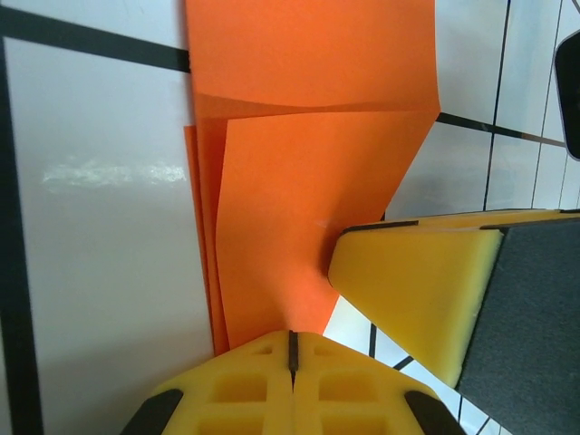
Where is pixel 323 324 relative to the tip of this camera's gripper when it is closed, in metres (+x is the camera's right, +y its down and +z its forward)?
(0.009, -0.003, 0.012)

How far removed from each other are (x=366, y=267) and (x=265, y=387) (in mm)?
38

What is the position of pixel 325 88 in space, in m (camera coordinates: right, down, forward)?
(0.010, -0.034, 0.094)

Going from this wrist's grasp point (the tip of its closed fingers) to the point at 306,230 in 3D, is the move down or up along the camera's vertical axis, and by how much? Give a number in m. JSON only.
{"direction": "up", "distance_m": 0.031}

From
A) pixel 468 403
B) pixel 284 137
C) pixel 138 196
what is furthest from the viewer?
pixel 468 403

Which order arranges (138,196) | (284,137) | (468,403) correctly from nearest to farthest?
(138,196), (284,137), (468,403)

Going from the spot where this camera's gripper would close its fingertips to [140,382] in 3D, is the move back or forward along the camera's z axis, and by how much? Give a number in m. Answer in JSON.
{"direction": "back", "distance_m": 0.024}

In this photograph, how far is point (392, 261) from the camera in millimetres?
87

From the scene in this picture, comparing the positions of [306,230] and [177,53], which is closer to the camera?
[177,53]

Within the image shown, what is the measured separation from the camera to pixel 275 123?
0.083 m

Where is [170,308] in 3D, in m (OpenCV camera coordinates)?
(-0.024, 0.018, 0.072)

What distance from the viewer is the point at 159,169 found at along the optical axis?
6.7cm

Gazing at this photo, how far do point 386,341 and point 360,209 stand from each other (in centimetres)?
5.7

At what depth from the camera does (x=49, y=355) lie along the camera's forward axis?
5.8cm

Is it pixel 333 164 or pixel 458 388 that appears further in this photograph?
pixel 333 164

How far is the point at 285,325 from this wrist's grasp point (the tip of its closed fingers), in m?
0.007

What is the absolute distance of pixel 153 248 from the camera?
0.223ft

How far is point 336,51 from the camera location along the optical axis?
0.310ft

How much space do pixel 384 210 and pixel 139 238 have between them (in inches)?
3.16

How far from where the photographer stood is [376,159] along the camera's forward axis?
11.0 cm

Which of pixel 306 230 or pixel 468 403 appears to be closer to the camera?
pixel 306 230

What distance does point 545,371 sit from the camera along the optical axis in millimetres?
73

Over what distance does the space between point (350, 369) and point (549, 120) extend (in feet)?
0.918

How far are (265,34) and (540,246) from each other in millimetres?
73

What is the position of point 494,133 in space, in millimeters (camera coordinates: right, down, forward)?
(107, -45, 184)

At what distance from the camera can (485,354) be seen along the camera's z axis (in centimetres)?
7.5

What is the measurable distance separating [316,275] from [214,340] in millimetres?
34
